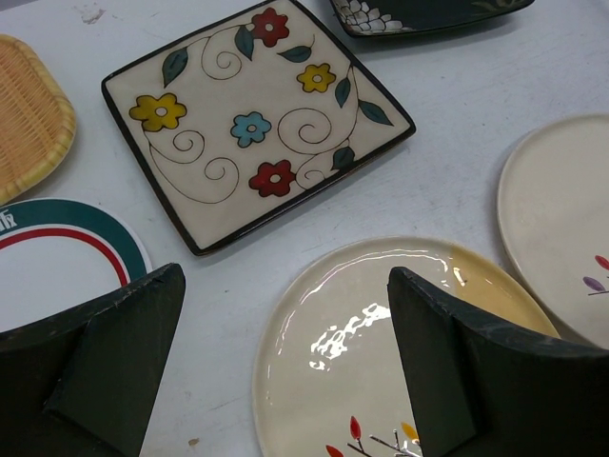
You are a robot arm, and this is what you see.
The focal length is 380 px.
### Could you tell me how far apart pixel (466, 181) and pixel (456, 106) really are?
79 mm

### Now find how far pixel (565, 153) is from pixel (49, 426).
385 mm

### Distance between pixel (220, 76) and pixel (583, 183) please
330 mm

### Could you estimate how far pixel (565, 153) is from the camera?
316 mm

### What's the range from the camera to pixel (583, 183)?
305 mm

### How far back from the lens is pixel (466, 181)?
310 mm

### How far from the camera would you say pixel (220, 76) is?
351 mm

